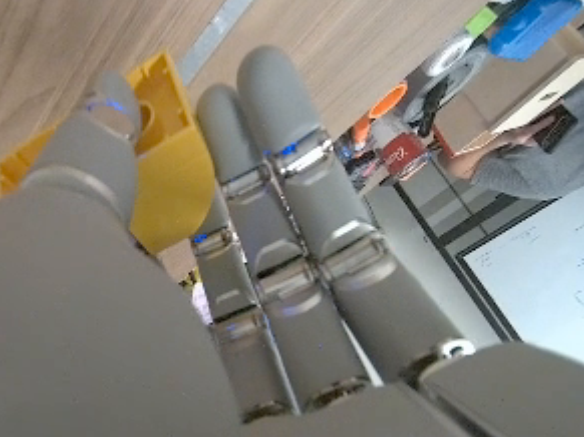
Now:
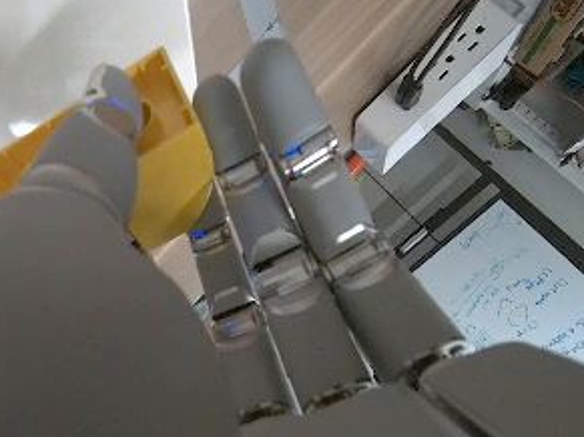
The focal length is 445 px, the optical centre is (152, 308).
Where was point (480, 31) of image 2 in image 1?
out of view
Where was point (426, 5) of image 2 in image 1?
out of view
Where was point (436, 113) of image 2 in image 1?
out of view
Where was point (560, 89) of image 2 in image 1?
out of view
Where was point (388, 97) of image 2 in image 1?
out of view
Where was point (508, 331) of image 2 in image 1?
out of view
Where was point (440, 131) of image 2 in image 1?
out of view
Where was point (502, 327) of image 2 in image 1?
out of view
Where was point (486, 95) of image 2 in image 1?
out of view
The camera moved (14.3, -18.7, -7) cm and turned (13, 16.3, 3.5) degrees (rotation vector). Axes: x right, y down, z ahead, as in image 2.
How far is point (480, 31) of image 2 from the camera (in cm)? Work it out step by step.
In image 1: out of view, so can't triangulate
Estimated depth ≈ 39.7 cm
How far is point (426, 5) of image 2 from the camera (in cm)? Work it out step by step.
In image 1: out of view, so can't triangulate
Estimated depth ≈ 35.5 cm
